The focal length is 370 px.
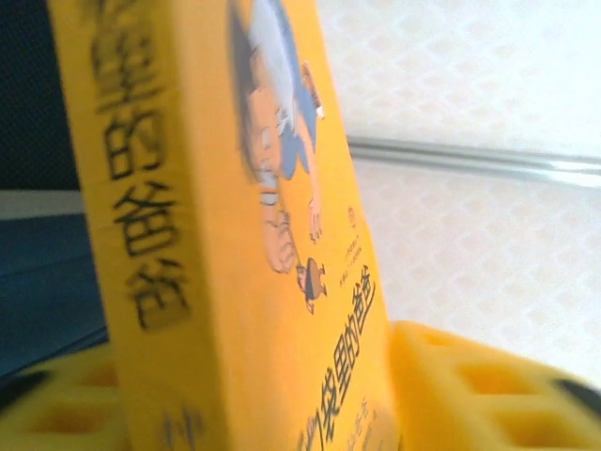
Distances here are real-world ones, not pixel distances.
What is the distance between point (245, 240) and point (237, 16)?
3.8 centimetres

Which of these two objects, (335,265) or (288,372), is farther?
(335,265)

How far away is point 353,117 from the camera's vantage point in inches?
23.56

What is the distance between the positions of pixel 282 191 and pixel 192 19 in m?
0.031

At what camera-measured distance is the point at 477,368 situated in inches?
2.75

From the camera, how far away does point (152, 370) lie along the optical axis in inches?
1.74

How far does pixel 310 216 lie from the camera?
7.8cm

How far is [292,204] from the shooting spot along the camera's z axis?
0.233ft

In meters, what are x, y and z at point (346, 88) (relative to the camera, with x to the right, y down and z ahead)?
(0.079, -0.217, 0.583)

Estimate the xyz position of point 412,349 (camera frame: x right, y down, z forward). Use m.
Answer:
(0.024, 0.026, 0.076)

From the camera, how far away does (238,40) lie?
0.061 metres

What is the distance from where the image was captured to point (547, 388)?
0.061 metres

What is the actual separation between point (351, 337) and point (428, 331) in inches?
0.71

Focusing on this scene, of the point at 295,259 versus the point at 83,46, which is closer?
the point at 83,46

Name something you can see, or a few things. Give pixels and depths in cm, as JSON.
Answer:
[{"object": "cover", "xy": [282, 282], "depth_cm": 6.2}]

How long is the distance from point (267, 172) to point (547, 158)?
0.599m

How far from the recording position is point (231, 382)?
45 mm
